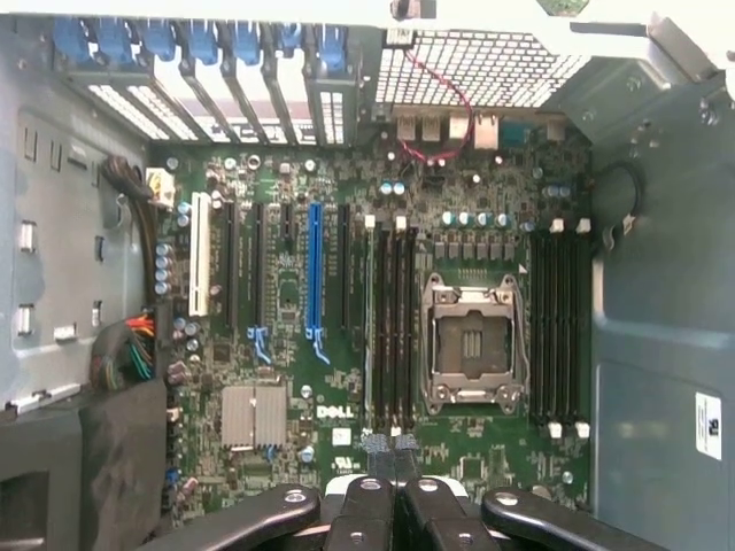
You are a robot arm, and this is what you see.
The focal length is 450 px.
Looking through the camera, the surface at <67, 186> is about 0.238 metres away.
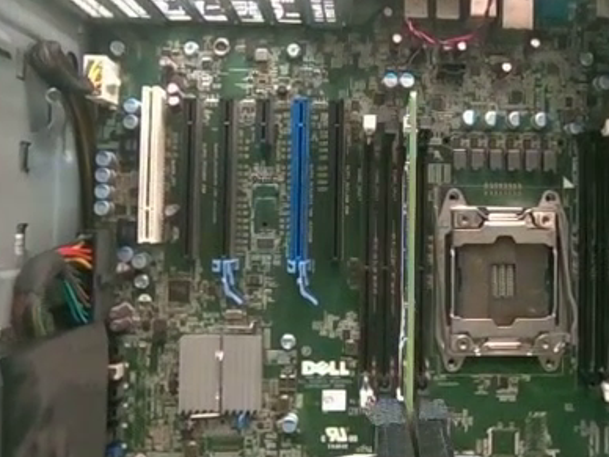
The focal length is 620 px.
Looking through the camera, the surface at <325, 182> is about 0.351 metres away.
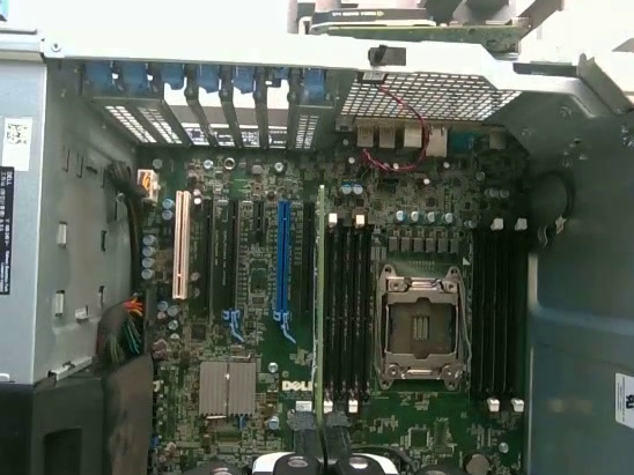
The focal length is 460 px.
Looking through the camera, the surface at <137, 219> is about 0.358 metres away.
